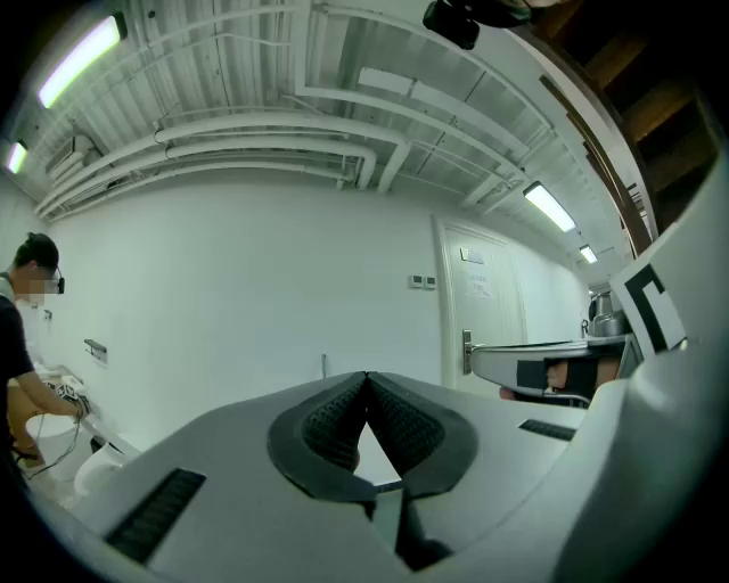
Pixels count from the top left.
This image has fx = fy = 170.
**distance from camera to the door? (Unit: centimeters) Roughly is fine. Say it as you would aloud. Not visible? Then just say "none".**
one hundred forty centimetres

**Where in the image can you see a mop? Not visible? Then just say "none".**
none

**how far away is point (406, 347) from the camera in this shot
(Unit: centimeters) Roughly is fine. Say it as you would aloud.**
one hundred eleven centimetres

